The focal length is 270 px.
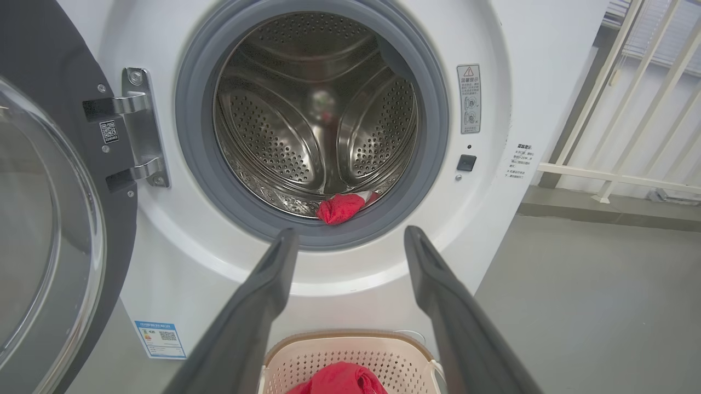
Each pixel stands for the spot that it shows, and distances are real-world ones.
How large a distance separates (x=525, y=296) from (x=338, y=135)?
714mm

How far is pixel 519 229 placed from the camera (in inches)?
43.37

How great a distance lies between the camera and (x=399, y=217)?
382 millimetres

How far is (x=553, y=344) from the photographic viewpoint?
0.635m

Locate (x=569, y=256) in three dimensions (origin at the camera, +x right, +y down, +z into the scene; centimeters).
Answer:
(81.8, 24.7, 97.5)

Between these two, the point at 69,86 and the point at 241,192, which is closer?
the point at 69,86

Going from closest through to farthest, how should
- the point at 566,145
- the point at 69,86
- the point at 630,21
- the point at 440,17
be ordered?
the point at 69,86, the point at 440,17, the point at 630,21, the point at 566,145

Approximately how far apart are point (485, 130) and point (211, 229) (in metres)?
0.387

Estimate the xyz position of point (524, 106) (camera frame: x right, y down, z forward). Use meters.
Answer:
(0.202, -0.098, 0.304)

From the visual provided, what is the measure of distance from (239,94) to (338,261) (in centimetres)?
45.1

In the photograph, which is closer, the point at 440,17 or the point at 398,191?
the point at 440,17

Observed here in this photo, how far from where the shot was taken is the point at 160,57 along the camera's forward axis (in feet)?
0.867

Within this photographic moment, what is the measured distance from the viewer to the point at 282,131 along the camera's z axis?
660 mm

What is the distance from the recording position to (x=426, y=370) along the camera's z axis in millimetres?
436

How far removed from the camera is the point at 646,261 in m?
1.002

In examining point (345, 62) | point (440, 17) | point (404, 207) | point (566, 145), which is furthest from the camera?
point (566, 145)

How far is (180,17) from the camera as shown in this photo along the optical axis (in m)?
0.249

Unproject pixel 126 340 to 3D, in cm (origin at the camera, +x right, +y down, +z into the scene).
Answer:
(-45.2, 30.1, 51.2)

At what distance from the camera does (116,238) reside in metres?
0.268

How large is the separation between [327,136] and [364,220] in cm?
33.5

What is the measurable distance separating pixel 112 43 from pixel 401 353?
0.582 meters

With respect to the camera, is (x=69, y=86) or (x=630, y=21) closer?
(x=69, y=86)

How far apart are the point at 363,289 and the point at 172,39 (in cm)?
40.2
